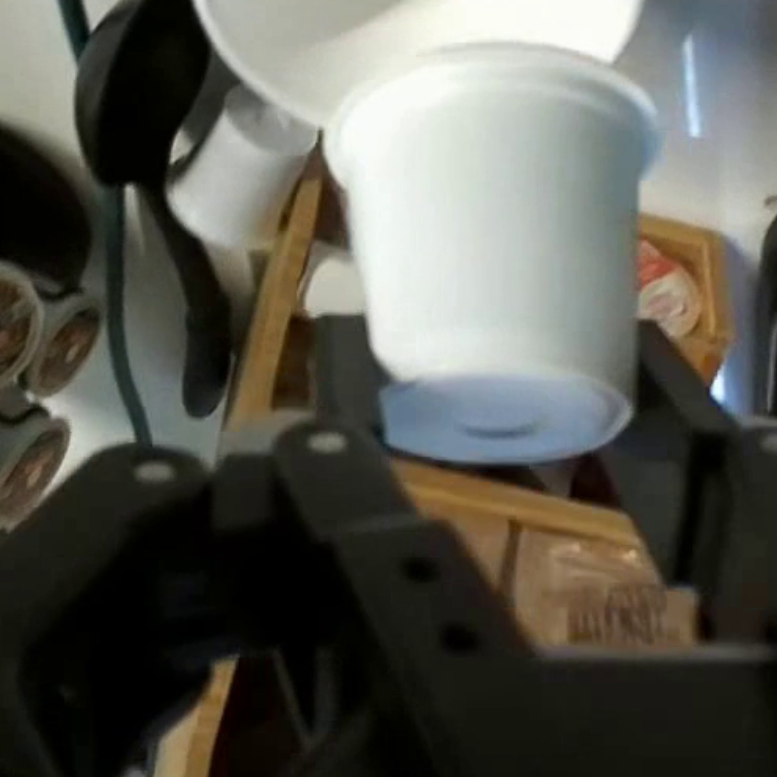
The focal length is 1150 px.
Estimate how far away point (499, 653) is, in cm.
8.7
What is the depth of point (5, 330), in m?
0.427
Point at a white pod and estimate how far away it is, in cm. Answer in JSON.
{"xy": [501, 214], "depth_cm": 15.3}
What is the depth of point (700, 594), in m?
0.137
